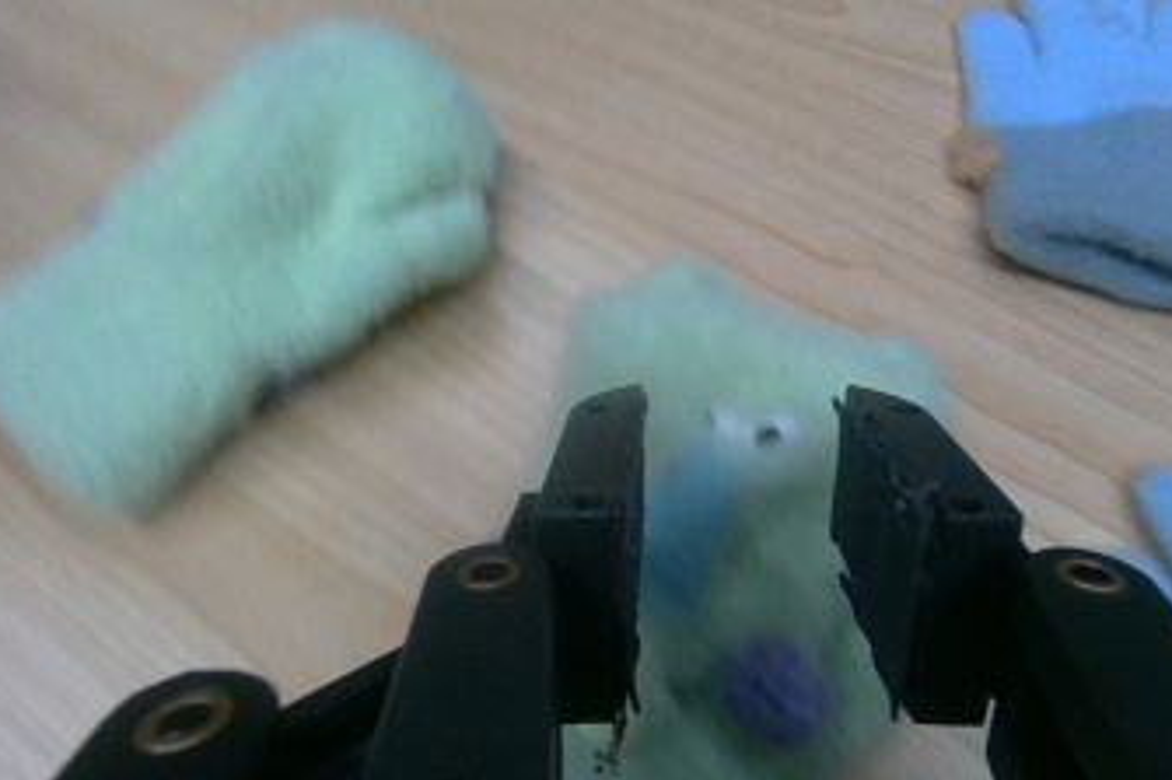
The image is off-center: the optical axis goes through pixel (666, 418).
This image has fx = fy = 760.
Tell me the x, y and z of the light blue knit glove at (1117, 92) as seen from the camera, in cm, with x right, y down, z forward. 12.0, -8.7, 20.1
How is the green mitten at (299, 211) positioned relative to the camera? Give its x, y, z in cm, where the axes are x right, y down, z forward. -7.3, -4.1, 15.0
